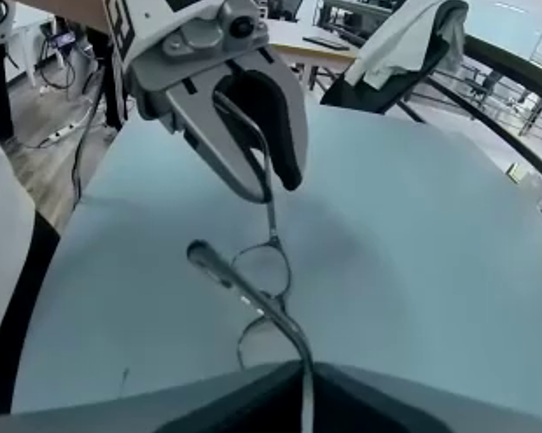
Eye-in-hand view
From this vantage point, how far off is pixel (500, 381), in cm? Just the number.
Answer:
17.0
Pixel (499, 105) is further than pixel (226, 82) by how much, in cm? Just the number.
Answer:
270.4
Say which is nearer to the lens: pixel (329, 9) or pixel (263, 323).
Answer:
pixel (263, 323)
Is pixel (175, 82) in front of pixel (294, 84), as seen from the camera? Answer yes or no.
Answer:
yes
